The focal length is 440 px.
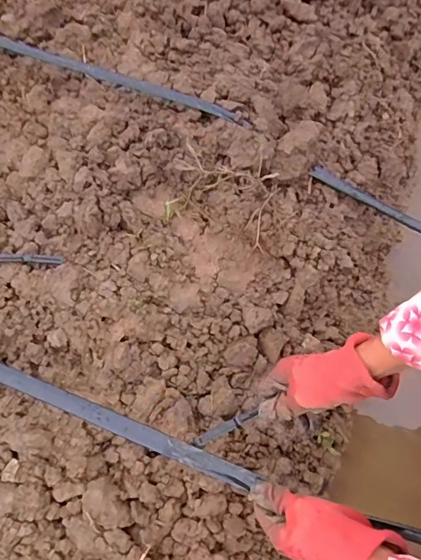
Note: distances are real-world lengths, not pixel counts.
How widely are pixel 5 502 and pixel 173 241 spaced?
40.8cm

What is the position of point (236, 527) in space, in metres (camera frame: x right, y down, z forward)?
(0.032, 0.311, 0.517)

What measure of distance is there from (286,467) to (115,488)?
22.0cm

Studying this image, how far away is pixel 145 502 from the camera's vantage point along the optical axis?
0.515 m

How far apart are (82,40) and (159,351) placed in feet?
1.966

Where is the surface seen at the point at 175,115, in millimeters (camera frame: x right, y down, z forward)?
(-54, -254, 719)

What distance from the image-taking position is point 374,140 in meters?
0.833

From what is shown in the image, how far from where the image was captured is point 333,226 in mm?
699

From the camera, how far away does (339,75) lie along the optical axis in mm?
865

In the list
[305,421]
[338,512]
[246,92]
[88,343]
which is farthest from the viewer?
[246,92]

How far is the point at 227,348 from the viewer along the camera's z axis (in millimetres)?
614

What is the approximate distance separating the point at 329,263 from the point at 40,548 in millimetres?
542

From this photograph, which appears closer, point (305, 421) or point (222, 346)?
point (305, 421)

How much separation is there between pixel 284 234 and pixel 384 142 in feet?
1.081

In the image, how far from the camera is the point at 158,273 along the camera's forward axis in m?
0.641

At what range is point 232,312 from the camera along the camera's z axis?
0.631 meters

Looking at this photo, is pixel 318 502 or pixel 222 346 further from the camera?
pixel 222 346

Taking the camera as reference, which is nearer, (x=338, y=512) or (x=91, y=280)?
(x=338, y=512)

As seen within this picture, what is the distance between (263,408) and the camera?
47.6cm

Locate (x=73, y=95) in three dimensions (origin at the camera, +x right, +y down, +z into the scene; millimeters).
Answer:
(-237, -316, 804)

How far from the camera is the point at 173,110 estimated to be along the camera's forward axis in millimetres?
746

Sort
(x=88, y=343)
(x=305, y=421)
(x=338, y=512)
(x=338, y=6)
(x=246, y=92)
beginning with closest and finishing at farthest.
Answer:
(x=338, y=512) → (x=305, y=421) → (x=88, y=343) → (x=246, y=92) → (x=338, y=6)

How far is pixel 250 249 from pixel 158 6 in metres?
0.601
